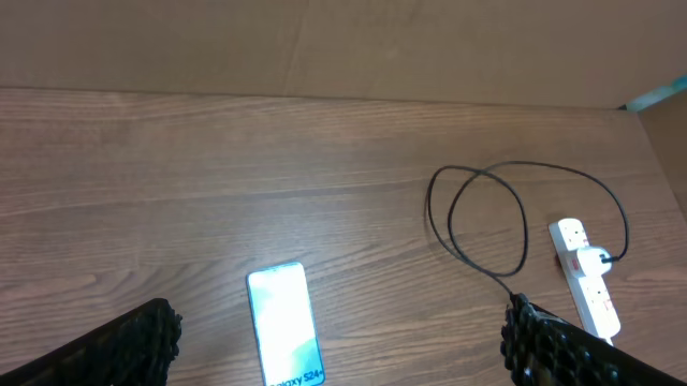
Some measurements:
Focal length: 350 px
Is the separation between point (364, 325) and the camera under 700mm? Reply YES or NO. YES.
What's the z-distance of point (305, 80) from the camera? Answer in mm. 546mm.
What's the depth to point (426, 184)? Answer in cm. 60.2cm.
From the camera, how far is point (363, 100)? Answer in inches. 24.4in.
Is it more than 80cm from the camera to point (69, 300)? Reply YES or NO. NO.
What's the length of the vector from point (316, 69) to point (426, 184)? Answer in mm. 264mm.
